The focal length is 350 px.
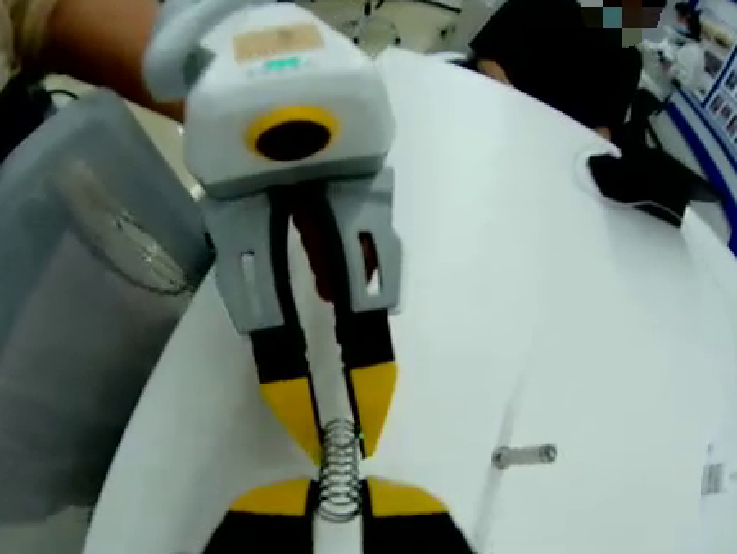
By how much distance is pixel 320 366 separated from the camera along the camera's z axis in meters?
0.221

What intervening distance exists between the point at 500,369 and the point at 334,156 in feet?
0.644

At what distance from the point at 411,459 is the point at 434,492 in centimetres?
2.8

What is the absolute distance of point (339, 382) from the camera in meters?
0.218

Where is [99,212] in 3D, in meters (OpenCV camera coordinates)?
(-0.208, -0.059, 0.208)

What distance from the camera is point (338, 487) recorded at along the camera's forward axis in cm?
10.5

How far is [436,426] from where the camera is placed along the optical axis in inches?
8.31

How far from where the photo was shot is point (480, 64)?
31.02 inches

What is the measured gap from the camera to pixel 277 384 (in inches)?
5.25

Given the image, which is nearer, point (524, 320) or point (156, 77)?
point (156, 77)

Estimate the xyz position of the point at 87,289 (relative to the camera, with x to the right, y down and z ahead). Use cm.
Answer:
(-20.8, 0.2, 19.5)

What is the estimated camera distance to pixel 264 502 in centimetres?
7.4

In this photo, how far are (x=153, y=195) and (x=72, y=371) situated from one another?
143 millimetres

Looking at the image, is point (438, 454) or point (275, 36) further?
point (438, 454)

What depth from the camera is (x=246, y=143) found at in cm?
9.5

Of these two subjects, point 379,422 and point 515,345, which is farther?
point 515,345

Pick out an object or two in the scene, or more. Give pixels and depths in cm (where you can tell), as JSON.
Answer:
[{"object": "loose spring", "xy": [334, 467]}, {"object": "bare metal pin", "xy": [526, 454], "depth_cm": 17.2}, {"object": "mesh chair", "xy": [58, 323]}]

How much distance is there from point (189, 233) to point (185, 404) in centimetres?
12.2
